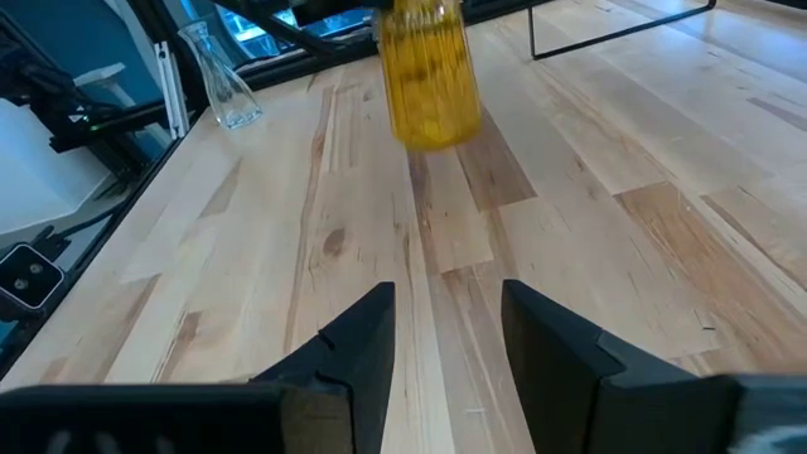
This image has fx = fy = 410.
Input: How far ahead along the tool axis is the yellow vase from the TCP?
Output: 17.7 centimeters
Input: by how far is the yellow vase above or below the gripper axis in the wrist cam image
Output: 4.3 centimeters up
